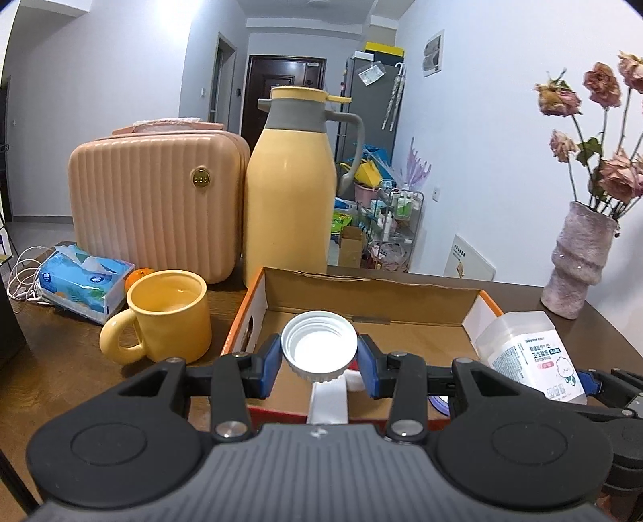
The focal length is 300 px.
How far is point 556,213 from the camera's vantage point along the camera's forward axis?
0.75 m

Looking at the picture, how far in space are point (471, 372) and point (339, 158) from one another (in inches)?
115.92

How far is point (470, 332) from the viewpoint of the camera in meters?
0.40

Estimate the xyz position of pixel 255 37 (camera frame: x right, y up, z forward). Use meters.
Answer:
(-0.956, 3.413, 3.423)

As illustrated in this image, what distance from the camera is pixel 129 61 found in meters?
1.82

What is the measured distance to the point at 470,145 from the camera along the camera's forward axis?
4.353 feet

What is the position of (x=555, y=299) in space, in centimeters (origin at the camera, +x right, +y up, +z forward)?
(50.2, -6.8, 49.6)

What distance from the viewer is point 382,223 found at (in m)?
2.11

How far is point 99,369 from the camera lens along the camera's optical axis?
10.43 inches

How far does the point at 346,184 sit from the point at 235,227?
0.17 metres

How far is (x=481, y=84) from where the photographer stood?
1.16 m

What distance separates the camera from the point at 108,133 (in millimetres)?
2102

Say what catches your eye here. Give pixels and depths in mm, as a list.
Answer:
- tall yellow thermos jug (289,192): 395 mm
- cardboard box (373,292): 410 mm
- peach ribbed case (157,209): 382 mm
- blue tissue pack (84,281): 309 mm
- white screw cap (319,345): 148 mm
- yellow mug (168,317): 271 mm

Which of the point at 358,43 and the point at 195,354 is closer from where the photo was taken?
the point at 195,354

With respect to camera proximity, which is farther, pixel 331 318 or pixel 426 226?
pixel 426 226

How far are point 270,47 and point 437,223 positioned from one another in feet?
12.30

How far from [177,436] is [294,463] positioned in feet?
0.08

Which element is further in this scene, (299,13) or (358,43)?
(358,43)
